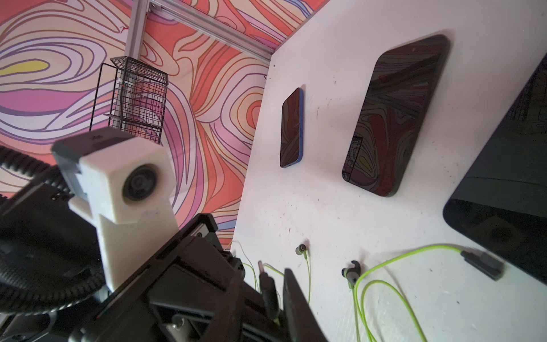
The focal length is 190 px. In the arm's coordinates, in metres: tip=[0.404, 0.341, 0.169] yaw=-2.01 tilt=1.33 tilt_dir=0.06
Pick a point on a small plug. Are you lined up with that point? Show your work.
Small plug: at (485, 262)
Where the gripper would land if lowered straight down: (434, 289)
Error right in the image ~ 0.039 m
Error up in the image ~ 0.014 m
Image right, in the arm's axes = (cos(yaw), sin(yaw)) = (cos(-2.01), sin(-2.01)) = (-0.425, -0.905)
Image up, in the arm's axes = (-sin(yaw), cos(yaw)) = (0.905, -0.425)
Move = error right * image right + error up * image up = 0.039 * (-0.425, -0.905) + 0.014 * (0.905, -0.425) = (-0.004, -0.041) m
Goal = tip + move = (0.404, 0.341) + (-0.004, -0.041) = (0.400, 0.300) m
Length of the move = sqrt((-0.004)**2 + (-0.041)**2) = 0.041 m
Lined up (within 0.02 m)? 0.041 >= 0.02, so no
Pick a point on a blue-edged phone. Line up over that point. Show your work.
Blue-edged phone: at (293, 105)
Where the gripper would land if lowered straight down: (434, 289)
Error right in the image ~ -0.122 m
Error up in the image ~ 0.319 m
Image right, in the arm's axes = (cos(yaw), sin(yaw)) = (cos(-2.01), sin(-2.01)) = (-0.425, -0.905)
Image up, in the arm's axes = (-sin(yaw), cos(yaw)) = (0.905, -0.425)
Move = error right * image right + error up * image up = -0.122 * (-0.425, -0.905) + 0.319 * (0.905, -0.425) = (0.341, -0.025) m
Goal = tip + move = (0.404, 0.341) + (0.341, -0.025) = (0.745, 0.316) m
Length of the move = sqrt(0.341**2 + (-0.025)**2) = 0.342 m
Lined up before moving (within 0.02 m)? 0.342 >= 0.02, so no
